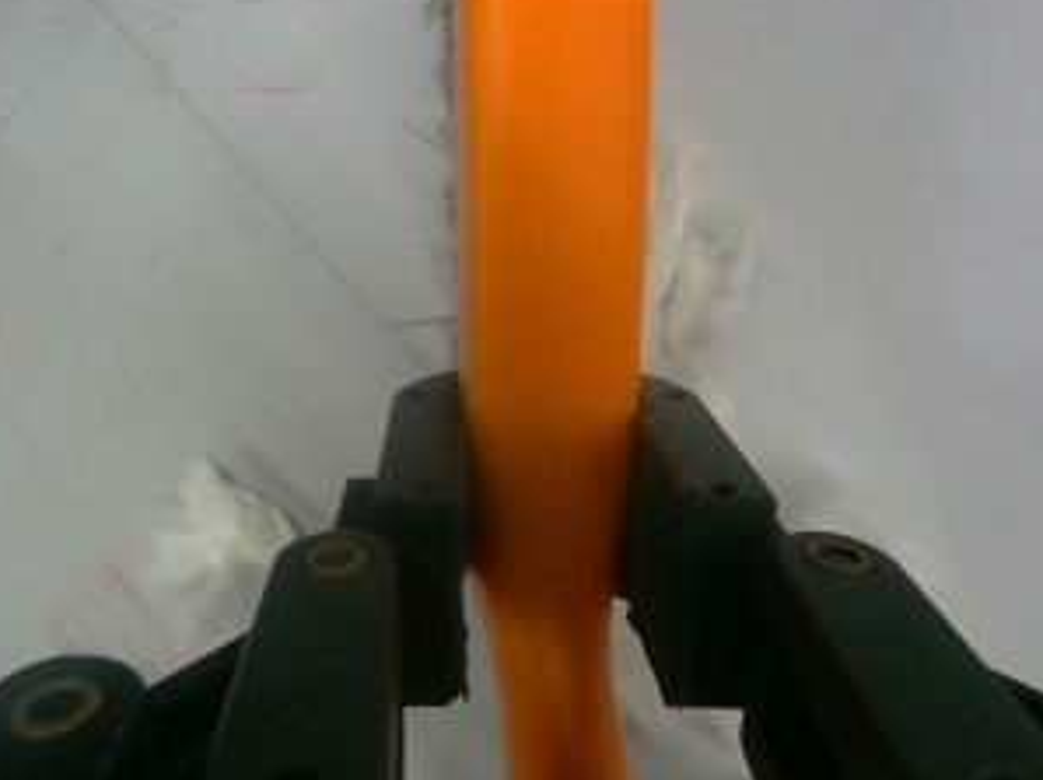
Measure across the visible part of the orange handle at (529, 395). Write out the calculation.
Actual size ≈ 2.1 cm
Edges: (463, 395), (635, 395)
Apparent size = 635 − 463 = 172 px
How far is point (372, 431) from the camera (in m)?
0.167
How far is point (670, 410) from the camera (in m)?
0.095
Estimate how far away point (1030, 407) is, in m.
0.132
